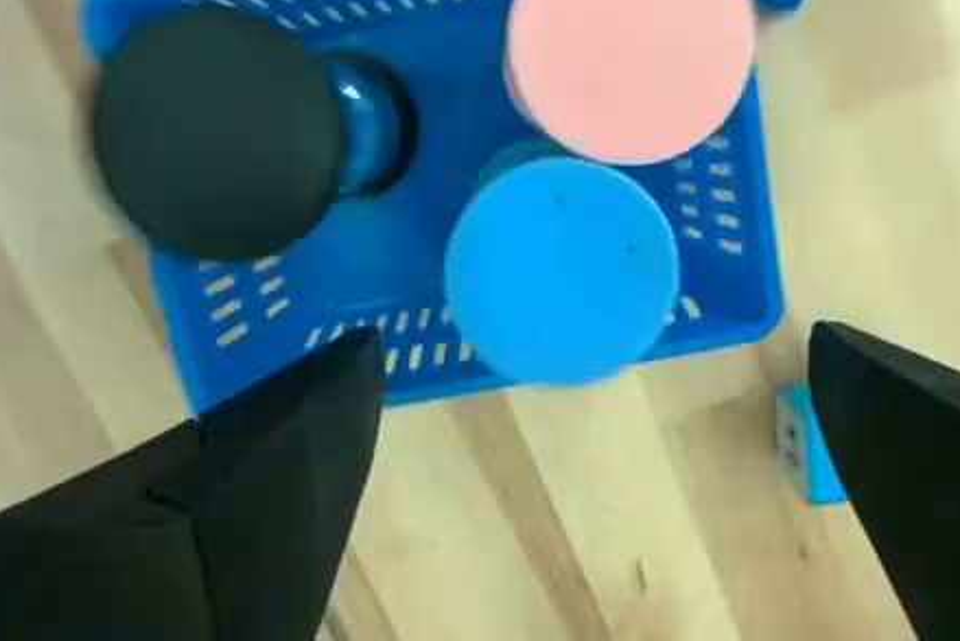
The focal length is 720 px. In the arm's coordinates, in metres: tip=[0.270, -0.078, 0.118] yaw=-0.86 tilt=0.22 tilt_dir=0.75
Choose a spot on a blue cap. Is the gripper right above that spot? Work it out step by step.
Blue cap: at (565, 270)
Spot straight below the gripper: (601, 319)
Offset right in the image ≈ -0.007 m
Offset up in the image ≈ 0.010 m
Image right, in the arm's axes = (cos(yaw), sin(yaw)) = (cos(-0.86), sin(-0.86)) = (0.652, -0.758)
Image up, in the arm's axes = (-sin(yaw), cos(yaw)) = (0.758, 0.652)
Move = offset right × image right + offset up × image up = -0.007 × (0.652, -0.758) + 0.010 × (0.758, 0.652) = (0.003, 0.012) m
New position = tip + move = (0.270, -0.078) + (0.003, 0.012) = (0.273, -0.066) m
Length of the move = √(0.003² + 0.012²) = 0.012 m
Lined up (within 0.02 m)? 0.012 < 0.02, so yes
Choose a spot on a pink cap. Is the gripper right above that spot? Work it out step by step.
Pink cap: at (630, 33)
Spot straight below the gripper: (601, 319)
Offset right in the image ≈ 0.005 m
Offset up in the image ≈ 0.053 m
Image right, in the arm's axes = (cos(yaw), sin(yaw)) = (cos(-0.86), sin(-0.86)) = (0.652, -0.758)
Image up, in the arm's axes = (-sin(yaw), cos(yaw)) = (0.758, 0.652)
Move = offset right × image right + offset up × image up = 0.005 × (0.652, -0.758) + 0.053 × (0.758, 0.652) = (0.043, 0.031) m
New position = tip + move = (0.270, -0.078) + (0.043, 0.031) = (0.313, -0.047) m
Length of the move = √(0.043² + 0.031²) = 0.053 m
Lined up (within 0.02 m)? 0.053 ≥ 0.02, so no
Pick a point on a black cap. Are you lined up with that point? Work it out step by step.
Black cap: at (213, 132)
Spot straight below the gripper: (601, 319)
Offset right in the image ≈ -0.070 m
Offset up in the image ≈ 0.035 m
Image right, in the arm's axes = (cos(yaw), sin(yaw)) = (cos(-0.86), sin(-0.86)) = (0.652, -0.758)
Image up, in the arm's axes = (-sin(yaw), cos(yaw)) = (0.758, 0.652)
Move = offset right × image right + offset up × image up = -0.070 × (0.652, -0.758) + 0.035 × (0.758, 0.652) = (-0.019, 0.076) m
New position = tip + move = (0.270, -0.078) + (-0.019, 0.076) = (0.251, -0.002) m
Length of the move = √((-0.019)² + 0.076²) = 0.078 m
Lined up (within 0.02 m)? 0.078 ≥ 0.02, so no
